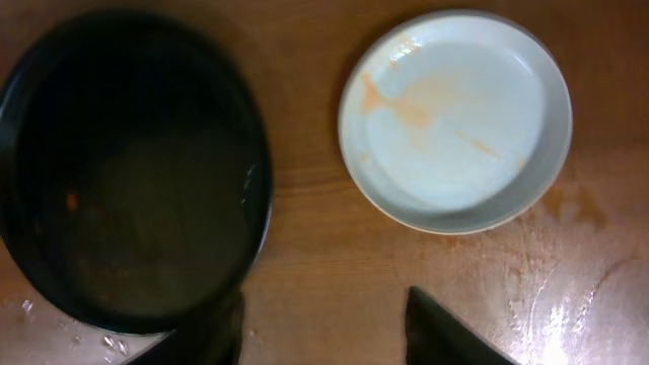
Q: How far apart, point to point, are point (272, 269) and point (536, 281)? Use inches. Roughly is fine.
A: About 10 inches
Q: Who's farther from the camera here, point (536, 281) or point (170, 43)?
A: Point (170, 43)
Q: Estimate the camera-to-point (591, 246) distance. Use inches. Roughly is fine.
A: About 12 inches
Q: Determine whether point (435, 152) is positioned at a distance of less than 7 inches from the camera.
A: No
